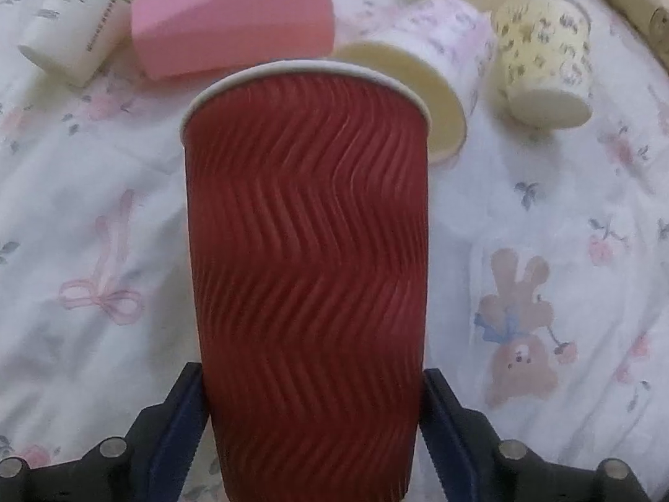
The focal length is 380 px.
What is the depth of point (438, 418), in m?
0.09
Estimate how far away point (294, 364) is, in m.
0.09
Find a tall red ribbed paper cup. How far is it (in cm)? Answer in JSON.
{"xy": [308, 157], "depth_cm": 8.4}
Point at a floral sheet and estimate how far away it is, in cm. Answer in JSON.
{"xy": [607, 307], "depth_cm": 17.4}
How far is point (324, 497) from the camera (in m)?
0.09
